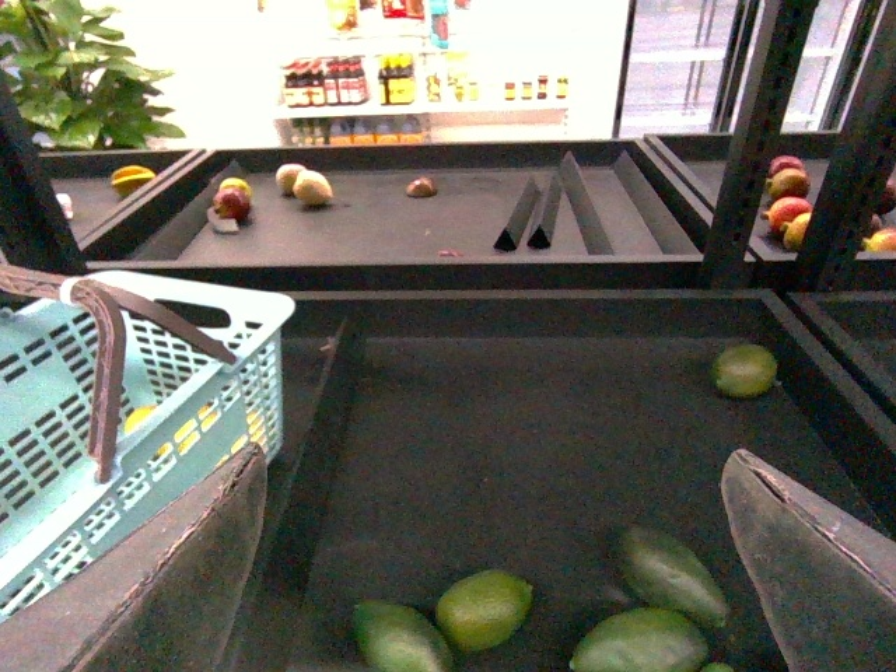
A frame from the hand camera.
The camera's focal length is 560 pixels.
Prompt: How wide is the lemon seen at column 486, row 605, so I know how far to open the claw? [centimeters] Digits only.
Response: 7.3

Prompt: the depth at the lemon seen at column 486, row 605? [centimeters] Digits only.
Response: 44.5

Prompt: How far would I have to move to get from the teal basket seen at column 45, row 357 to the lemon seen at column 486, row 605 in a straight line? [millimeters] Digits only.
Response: 526

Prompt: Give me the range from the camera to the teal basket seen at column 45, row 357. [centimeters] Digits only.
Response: 59.6

